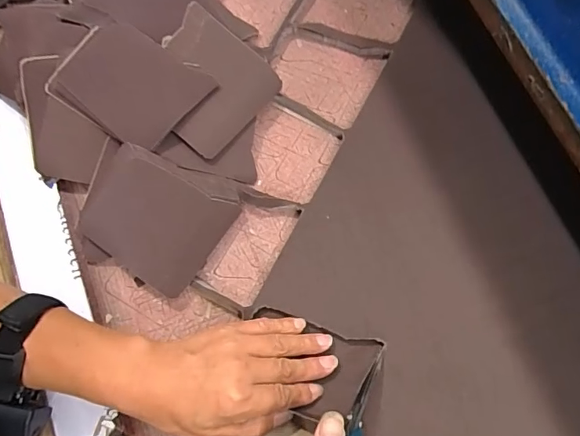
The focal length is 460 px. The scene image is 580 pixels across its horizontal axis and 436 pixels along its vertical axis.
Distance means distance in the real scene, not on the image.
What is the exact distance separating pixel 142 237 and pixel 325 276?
16.3cm

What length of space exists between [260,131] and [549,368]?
330 mm

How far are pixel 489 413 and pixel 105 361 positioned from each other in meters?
0.304

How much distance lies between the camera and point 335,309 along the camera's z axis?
39.6 centimetres

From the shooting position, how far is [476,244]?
0.409 m

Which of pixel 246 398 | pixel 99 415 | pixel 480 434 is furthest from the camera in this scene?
pixel 99 415

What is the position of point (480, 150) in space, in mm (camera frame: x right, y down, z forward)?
(177, -63, 424)

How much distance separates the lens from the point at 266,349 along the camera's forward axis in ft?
1.177

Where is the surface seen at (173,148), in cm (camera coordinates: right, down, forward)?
(-10.8, -6.4, 42.4)

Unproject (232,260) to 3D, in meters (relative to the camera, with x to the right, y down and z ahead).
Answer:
(-0.052, 0.039, 0.416)

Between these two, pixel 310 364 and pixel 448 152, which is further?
pixel 448 152

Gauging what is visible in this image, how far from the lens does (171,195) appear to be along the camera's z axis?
1.323 ft

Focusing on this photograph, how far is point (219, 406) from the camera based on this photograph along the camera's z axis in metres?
0.321

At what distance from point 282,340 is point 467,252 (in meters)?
0.182

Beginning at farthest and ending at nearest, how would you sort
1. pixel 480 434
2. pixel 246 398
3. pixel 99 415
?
pixel 99 415, pixel 480 434, pixel 246 398

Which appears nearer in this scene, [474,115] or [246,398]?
[246,398]

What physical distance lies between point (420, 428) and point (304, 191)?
0.738 feet

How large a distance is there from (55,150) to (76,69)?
7.9 cm

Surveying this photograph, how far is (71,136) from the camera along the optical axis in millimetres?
424

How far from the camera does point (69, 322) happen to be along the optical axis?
0.356 metres

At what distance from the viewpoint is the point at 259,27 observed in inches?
19.35

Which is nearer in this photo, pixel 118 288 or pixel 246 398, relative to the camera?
pixel 246 398

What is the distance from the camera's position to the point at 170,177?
1.332 ft
